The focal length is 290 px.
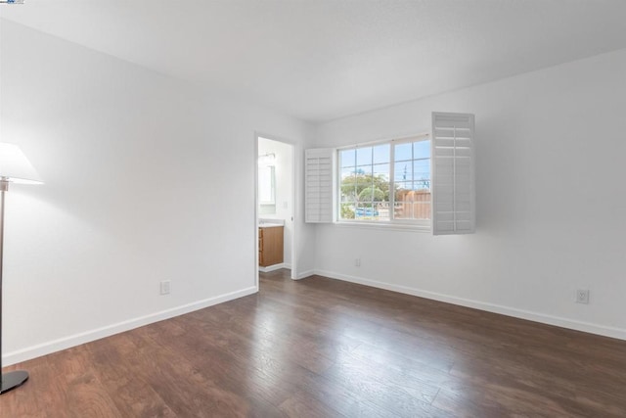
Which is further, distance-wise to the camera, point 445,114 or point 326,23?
point 445,114

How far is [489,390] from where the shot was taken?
1.80 metres

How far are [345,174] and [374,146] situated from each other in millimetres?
620

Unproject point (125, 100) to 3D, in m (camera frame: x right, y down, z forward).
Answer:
(-1.71, -0.99, 2.63)

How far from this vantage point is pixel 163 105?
2.88 meters

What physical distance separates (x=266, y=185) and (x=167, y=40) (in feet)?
10.7

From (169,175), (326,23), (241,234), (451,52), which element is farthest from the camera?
(241,234)

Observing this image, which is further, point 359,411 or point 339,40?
point 339,40

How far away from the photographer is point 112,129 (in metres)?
2.56

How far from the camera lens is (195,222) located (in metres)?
3.13

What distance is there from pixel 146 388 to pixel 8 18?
271cm

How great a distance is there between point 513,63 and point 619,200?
4.95 feet

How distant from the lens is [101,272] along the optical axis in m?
2.50

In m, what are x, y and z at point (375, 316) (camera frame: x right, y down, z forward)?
(0.64, 1.11, 2.97)

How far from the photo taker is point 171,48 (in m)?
2.41

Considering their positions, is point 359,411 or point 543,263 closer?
point 359,411

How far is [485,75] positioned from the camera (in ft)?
9.63

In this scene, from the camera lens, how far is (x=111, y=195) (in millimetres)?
2551

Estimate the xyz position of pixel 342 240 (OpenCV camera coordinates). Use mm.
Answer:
(452, 474, 4371)

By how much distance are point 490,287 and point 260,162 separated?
13.5 feet

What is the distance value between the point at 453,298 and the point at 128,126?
12.6ft

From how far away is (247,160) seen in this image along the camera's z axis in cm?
364

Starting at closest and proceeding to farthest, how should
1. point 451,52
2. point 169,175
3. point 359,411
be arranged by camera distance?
point 359,411
point 451,52
point 169,175
